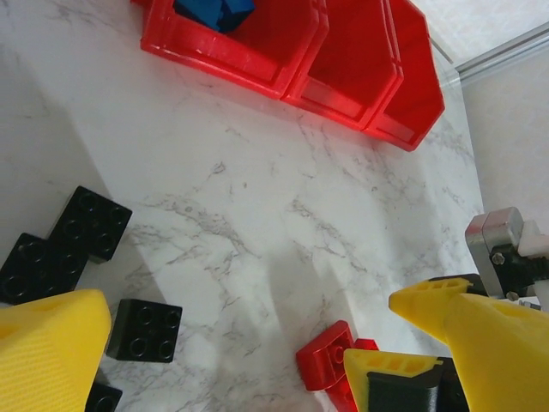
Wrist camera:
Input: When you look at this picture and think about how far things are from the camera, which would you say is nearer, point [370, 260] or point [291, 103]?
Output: point [291, 103]
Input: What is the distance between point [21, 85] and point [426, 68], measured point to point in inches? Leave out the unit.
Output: 17
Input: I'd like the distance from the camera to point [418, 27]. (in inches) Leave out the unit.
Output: 17
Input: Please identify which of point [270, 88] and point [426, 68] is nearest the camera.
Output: point [270, 88]
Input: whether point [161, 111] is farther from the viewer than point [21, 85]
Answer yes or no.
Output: yes
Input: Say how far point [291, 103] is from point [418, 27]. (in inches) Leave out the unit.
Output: 11
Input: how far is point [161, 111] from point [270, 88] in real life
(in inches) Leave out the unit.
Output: 4
